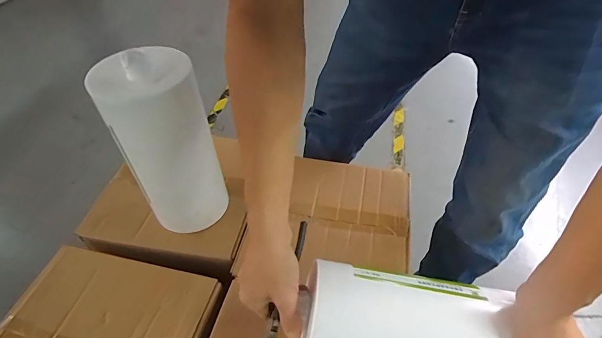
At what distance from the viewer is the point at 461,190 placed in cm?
58.6

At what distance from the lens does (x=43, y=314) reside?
51.1 centimetres

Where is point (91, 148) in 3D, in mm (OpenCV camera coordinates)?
(-646, -63, 1144)

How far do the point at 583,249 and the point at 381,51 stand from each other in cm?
37.1

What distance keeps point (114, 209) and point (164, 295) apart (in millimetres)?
188

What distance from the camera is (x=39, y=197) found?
104.5 centimetres

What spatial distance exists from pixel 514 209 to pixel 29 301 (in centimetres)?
70.1

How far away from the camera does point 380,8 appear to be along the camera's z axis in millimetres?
536

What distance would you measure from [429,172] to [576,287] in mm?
1002

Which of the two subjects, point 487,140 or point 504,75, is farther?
point 487,140

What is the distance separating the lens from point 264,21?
34.0cm

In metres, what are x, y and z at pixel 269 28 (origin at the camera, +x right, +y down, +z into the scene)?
(-0.029, -0.132, 0.345)

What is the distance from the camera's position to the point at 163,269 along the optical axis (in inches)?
22.31

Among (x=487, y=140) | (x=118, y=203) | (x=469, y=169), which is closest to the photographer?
(x=487, y=140)

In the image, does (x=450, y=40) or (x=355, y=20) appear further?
(x=355, y=20)

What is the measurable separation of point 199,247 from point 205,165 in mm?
152

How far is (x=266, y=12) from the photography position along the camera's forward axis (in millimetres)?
338

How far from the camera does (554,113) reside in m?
0.419

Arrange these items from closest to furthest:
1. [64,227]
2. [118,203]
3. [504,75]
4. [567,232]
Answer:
[567,232]
[504,75]
[118,203]
[64,227]

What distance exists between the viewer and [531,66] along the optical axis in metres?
0.418

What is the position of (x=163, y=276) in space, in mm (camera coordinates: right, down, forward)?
(-210, 166, 558)

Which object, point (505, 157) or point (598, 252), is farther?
point (505, 157)

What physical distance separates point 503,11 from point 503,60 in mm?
56
